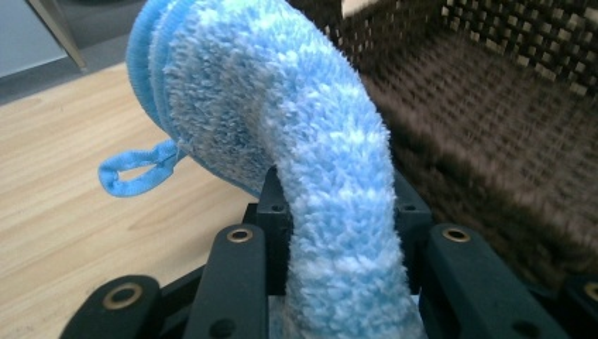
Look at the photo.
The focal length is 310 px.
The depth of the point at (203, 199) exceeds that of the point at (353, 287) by 6 inches.
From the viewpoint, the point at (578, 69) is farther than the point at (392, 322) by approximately 8 inches.
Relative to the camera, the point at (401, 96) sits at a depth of 10 inches.
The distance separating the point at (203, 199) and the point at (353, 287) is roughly 7 inches.
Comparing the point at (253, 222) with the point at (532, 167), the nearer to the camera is the point at (253, 222).
